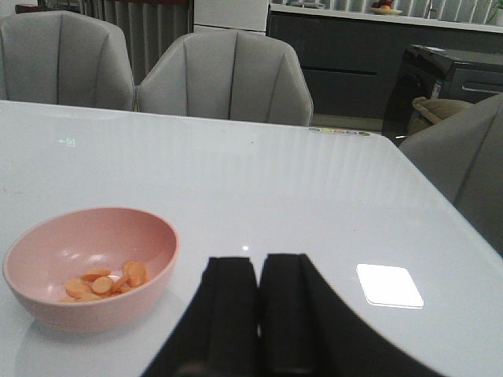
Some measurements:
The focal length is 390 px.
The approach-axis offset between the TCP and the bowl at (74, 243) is 216mm.
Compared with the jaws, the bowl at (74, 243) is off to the left.
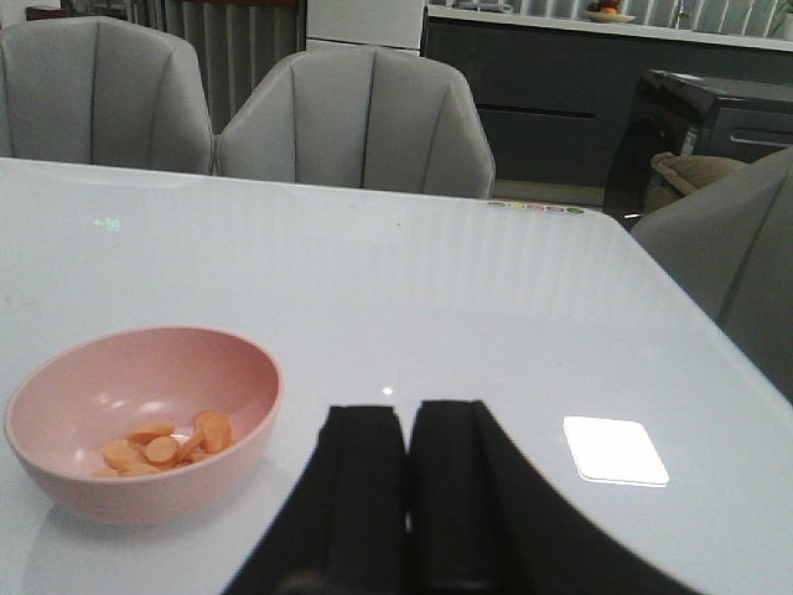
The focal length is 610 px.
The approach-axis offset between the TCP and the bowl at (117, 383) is 215mm.
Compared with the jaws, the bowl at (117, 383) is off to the left.
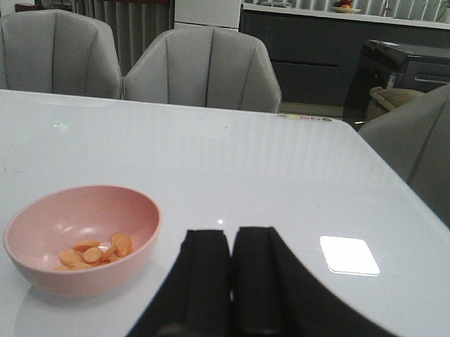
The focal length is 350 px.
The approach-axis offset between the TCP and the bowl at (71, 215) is 219mm.
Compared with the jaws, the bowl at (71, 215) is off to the left.
